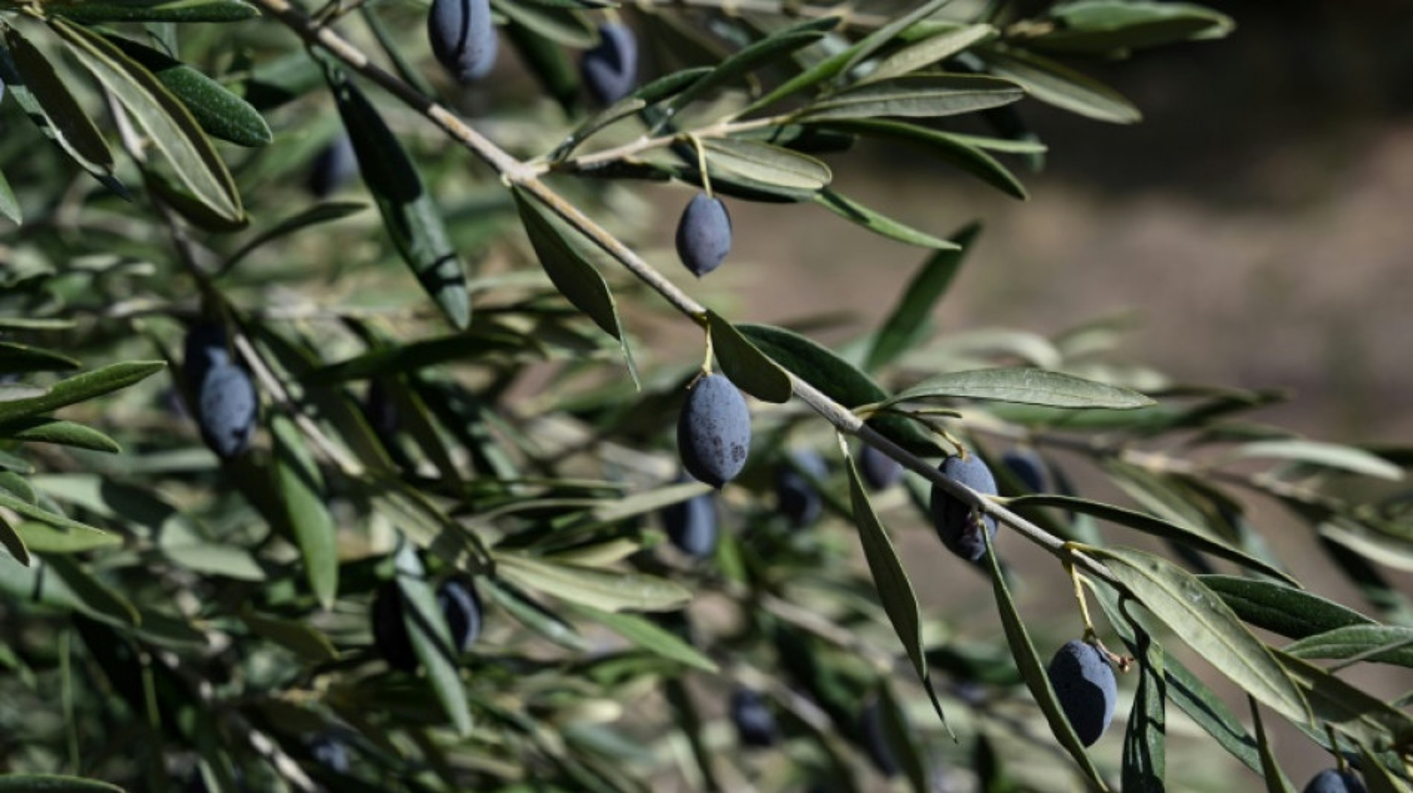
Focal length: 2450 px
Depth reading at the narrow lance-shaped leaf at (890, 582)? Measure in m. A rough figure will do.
0.46

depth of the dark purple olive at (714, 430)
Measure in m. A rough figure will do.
0.45

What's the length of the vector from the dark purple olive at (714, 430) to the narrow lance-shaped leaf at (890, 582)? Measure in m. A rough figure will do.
0.04

